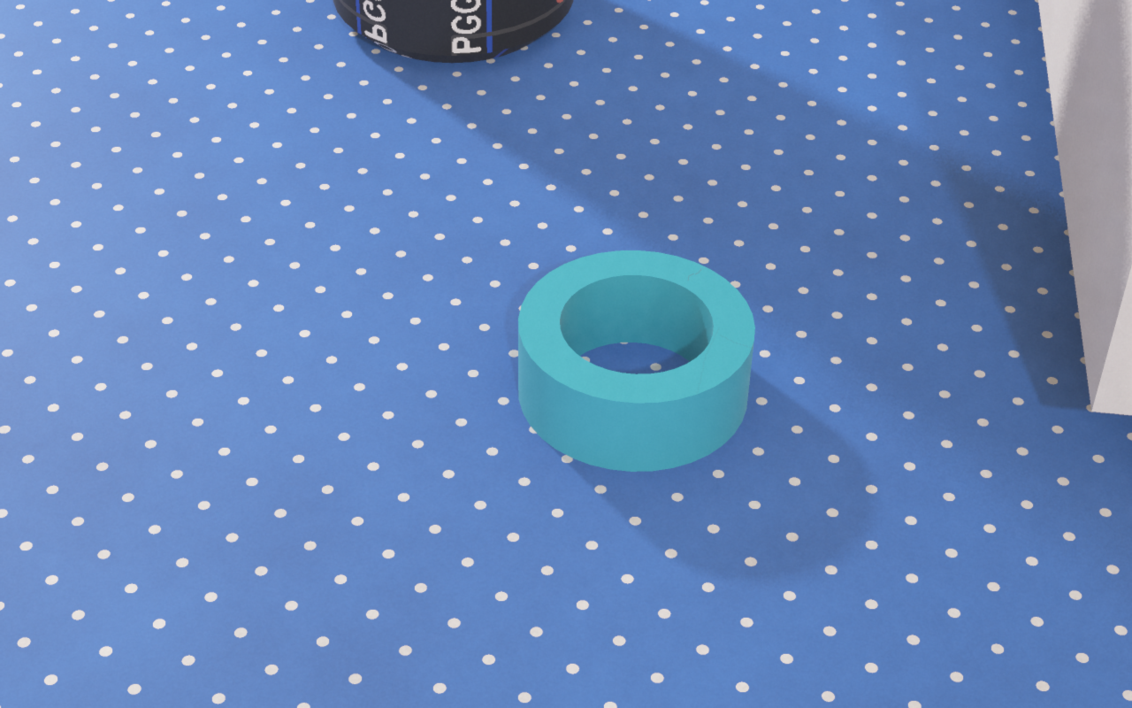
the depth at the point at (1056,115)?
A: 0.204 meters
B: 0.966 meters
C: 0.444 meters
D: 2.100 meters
C
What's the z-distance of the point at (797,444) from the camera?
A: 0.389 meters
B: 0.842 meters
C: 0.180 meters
A
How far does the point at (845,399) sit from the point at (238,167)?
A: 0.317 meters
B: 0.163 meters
B
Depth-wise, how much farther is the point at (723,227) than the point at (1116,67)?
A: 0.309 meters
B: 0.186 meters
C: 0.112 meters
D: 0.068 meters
D
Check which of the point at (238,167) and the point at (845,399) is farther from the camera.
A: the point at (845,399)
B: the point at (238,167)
B
